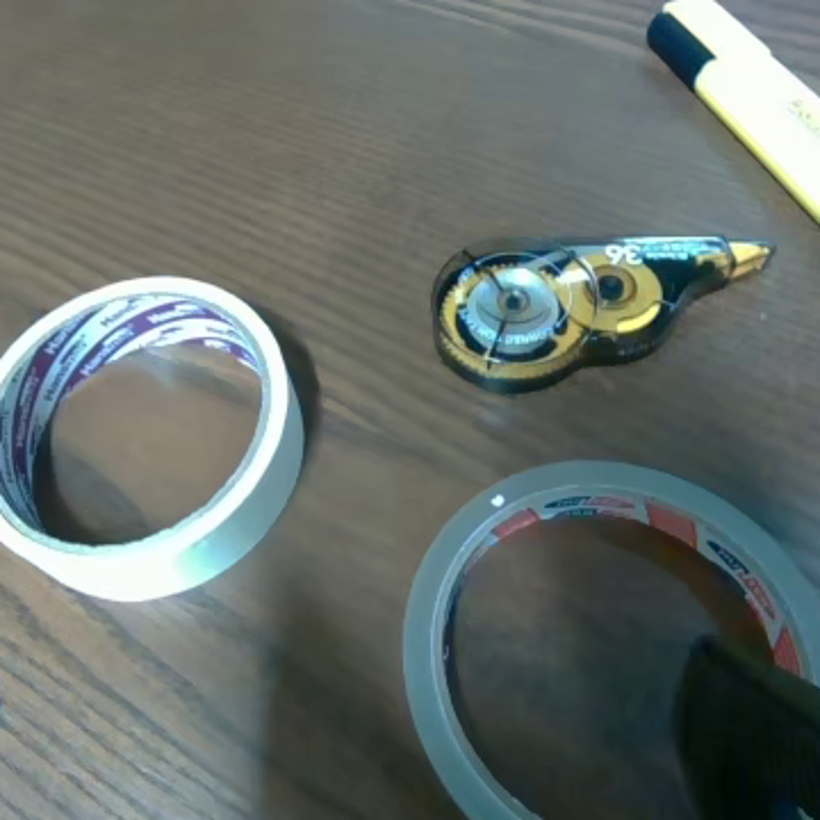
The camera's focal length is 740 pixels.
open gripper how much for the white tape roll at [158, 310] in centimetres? The real width of the white tape roll at [158, 310] is roughly 8.8 cm.
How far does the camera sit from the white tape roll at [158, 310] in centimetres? The z-distance from the camera to the white tape roll at [158, 310] is 22.7 cm.
